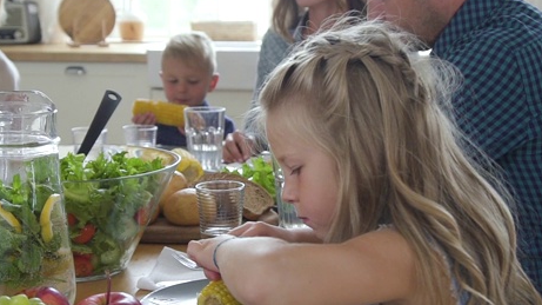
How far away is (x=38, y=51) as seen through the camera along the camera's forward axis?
3.90 metres

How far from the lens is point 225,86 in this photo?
12.5 ft

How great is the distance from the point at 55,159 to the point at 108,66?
2.91 metres

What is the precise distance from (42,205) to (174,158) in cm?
46

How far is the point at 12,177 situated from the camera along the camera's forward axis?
3.36 feet

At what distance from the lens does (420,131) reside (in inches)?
41.0

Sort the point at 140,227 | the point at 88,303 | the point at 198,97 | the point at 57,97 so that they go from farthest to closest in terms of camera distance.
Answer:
the point at 57,97 > the point at 198,97 > the point at 140,227 > the point at 88,303

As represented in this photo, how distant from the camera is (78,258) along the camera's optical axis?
1.24 meters

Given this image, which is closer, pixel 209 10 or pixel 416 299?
pixel 416 299

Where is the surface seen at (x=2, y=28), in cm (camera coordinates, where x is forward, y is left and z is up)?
(411, 131, 60)

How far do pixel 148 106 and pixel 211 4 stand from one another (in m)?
1.91

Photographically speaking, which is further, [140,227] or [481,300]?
[140,227]

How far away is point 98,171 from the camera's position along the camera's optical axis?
1307 millimetres

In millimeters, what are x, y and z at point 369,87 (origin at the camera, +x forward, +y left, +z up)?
(1026, -120, 78)

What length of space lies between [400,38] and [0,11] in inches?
66.6

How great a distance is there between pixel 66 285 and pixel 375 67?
47 cm

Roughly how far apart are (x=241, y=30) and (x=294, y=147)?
10.5 feet

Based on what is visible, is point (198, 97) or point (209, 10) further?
point (209, 10)

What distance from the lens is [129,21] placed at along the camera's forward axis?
4270 mm

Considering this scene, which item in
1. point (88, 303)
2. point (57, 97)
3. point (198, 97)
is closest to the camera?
point (88, 303)

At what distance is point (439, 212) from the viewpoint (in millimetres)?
1013

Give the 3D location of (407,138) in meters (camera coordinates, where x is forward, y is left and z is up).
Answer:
(1.04, -0.17, 0.02)

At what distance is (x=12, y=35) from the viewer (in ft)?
13.5
